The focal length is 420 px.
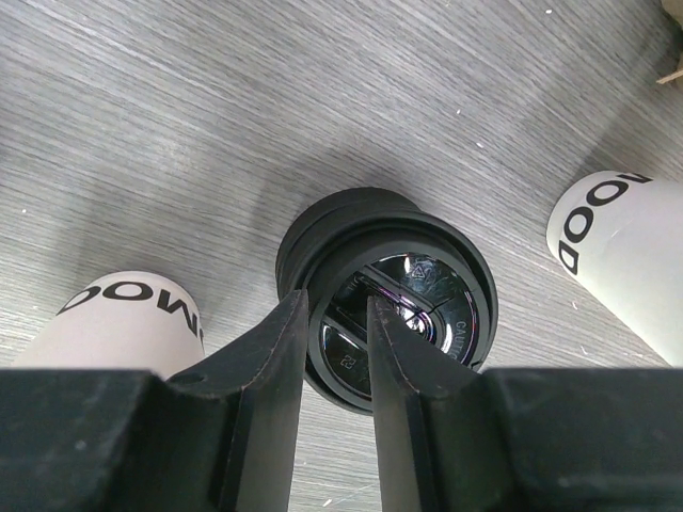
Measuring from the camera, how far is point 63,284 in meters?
0.194

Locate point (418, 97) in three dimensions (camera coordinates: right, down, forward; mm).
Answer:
(35, -73, 193)

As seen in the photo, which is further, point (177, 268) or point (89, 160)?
point (177, 268)

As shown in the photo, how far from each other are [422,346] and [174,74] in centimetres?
14.5

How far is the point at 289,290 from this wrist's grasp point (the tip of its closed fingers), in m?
0.022

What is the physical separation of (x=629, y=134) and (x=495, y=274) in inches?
4.13

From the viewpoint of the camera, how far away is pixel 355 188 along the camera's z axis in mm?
206

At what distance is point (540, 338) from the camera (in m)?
0.288

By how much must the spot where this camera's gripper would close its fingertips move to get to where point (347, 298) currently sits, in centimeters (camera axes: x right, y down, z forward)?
(0.4, -0.2, 0.4)

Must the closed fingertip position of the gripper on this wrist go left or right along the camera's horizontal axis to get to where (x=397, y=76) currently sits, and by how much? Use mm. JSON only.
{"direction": "right", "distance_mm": 27}

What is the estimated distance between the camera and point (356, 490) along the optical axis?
1.050ft

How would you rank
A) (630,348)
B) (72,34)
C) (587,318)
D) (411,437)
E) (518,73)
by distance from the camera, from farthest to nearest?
1. (630,348)
2. (587,318)
3. (518,73)
4. (72,34)
5. (411,437)

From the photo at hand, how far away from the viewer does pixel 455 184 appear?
0.715ft

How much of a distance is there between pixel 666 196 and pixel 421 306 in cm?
13.3

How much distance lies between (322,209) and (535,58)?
12.4 cm

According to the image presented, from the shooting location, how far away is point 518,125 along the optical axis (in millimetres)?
211

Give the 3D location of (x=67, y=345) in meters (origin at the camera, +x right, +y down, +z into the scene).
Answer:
(-0.092, 0.030, 0.138)

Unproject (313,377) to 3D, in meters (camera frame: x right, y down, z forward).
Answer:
(-0.012, 0.048, 0.164)

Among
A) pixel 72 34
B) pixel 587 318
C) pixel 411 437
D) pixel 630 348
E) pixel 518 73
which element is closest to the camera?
pixel 411 437

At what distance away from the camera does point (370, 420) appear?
28.7cm

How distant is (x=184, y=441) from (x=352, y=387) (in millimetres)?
126

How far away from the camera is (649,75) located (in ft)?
0.704

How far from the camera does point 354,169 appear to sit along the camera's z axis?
0.202m

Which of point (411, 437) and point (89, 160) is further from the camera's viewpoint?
point (89, 160)

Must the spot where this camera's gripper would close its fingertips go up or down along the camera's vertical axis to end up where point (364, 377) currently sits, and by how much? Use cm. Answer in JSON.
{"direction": "down", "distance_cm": 3.0}

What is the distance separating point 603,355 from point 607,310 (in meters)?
0.044

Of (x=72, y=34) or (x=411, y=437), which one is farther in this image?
(x=72, y=34)
